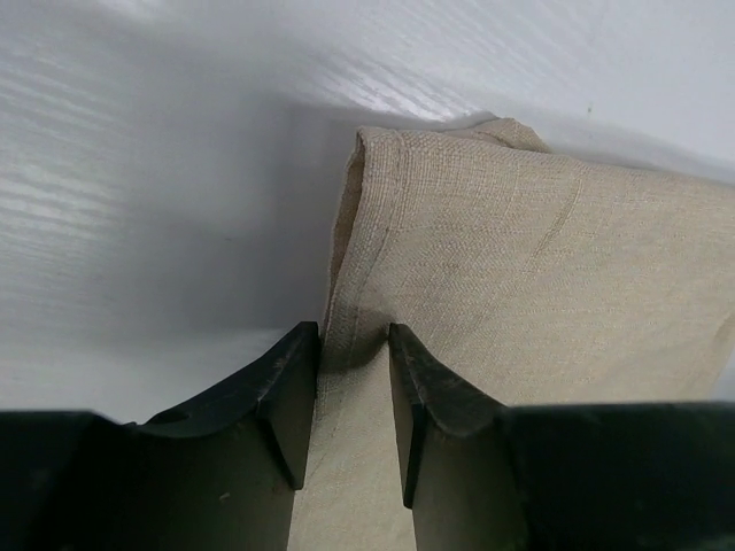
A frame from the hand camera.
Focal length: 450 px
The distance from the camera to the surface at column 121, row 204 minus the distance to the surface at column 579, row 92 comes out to -34 mm.
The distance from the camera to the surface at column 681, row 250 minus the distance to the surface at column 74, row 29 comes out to 91 mm.
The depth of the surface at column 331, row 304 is 138 mm.
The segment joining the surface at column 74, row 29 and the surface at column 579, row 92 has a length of 150 mm.
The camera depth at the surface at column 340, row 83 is 126 mm.
